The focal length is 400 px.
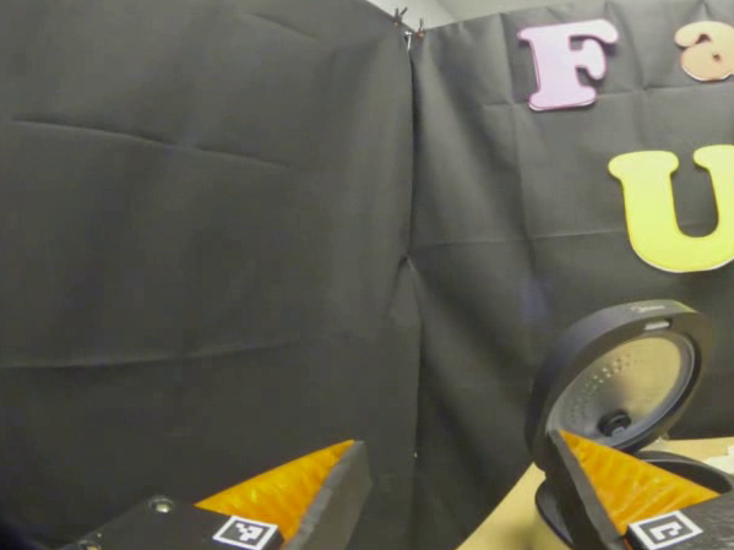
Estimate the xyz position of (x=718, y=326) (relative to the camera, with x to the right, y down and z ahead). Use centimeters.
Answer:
(75.3, 15.5, 59.5)

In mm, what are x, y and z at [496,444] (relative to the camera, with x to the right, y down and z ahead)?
(311, 512, 898)

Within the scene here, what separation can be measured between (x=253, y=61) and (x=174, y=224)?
45.2 centimetres

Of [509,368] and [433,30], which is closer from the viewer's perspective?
[509,368]

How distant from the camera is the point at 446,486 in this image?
97.9 centimetres

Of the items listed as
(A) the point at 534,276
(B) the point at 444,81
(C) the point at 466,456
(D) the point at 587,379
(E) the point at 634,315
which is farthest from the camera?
(B) the point at 444,81

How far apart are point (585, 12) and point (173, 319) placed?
1409 millimetres

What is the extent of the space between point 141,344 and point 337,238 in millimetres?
510

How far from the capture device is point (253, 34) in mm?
730

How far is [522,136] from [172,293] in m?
0.910

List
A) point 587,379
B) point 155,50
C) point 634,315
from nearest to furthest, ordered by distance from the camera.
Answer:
point 634,315, point 587,379, point 155,50

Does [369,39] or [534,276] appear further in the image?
[369,39]

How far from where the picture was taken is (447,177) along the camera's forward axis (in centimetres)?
102.1

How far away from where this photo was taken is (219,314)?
68.0 centimetres

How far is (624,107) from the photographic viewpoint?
0.739m

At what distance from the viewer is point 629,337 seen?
32.1 centimetres

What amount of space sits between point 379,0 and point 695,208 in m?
2.319

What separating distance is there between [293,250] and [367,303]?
0.795 feet

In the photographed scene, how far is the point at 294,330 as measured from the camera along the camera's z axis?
79.1 cm

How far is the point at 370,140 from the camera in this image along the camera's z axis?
1.006 m

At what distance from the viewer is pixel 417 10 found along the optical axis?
226.8 cm

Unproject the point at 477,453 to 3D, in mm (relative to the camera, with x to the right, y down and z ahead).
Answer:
(267, 556, 929)

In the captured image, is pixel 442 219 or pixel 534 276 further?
pixel 442 219
